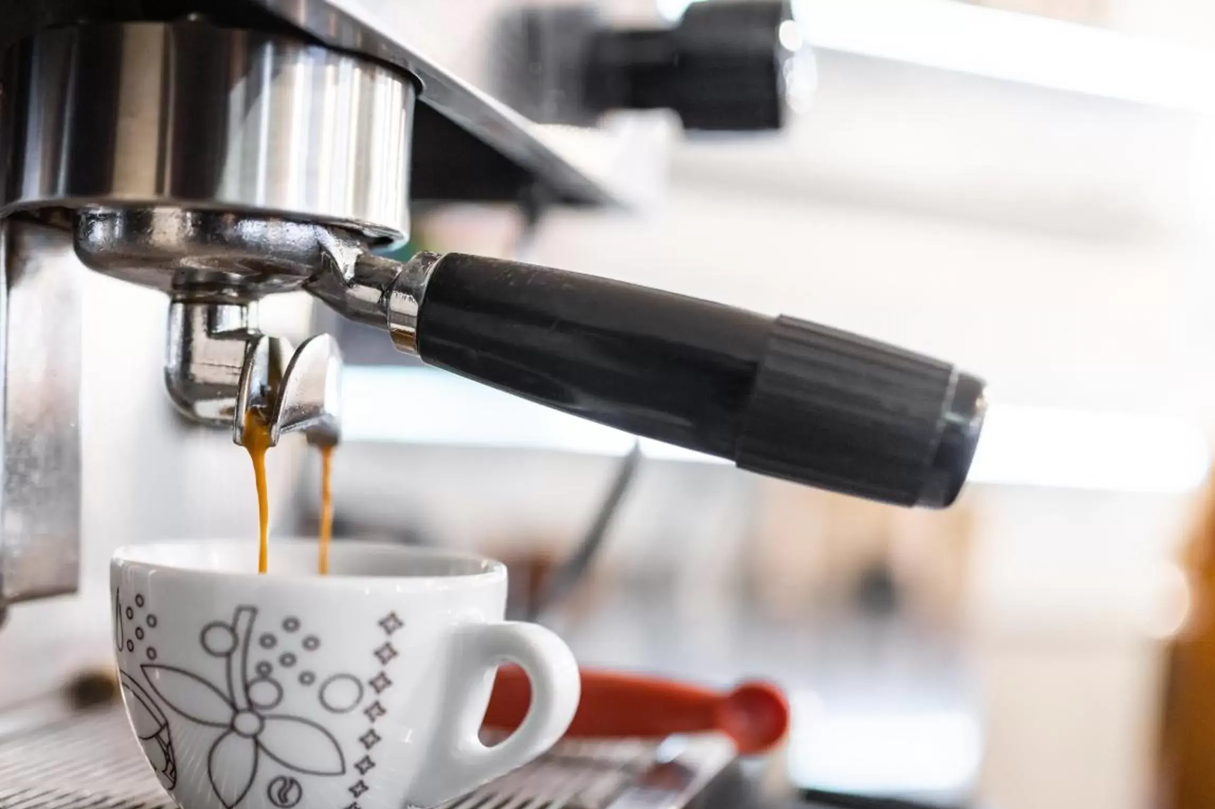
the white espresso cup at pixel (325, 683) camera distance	38 centimeters
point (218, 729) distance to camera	38 centimeters
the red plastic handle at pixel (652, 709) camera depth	51 centimeters
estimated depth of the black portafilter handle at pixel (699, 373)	35 centimeters
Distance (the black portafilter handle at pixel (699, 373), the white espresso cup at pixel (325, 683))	9 centimeters
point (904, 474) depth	34 centimeters
